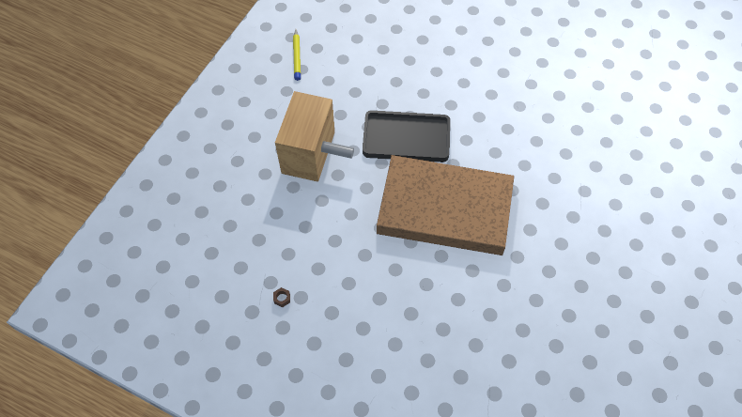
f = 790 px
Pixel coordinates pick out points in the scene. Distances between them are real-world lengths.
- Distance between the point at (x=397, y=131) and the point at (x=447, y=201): 0.135 metres
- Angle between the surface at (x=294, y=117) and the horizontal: 0 deg
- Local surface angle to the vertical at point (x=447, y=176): 90 deg
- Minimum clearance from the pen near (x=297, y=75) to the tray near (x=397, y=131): 0.111 metres
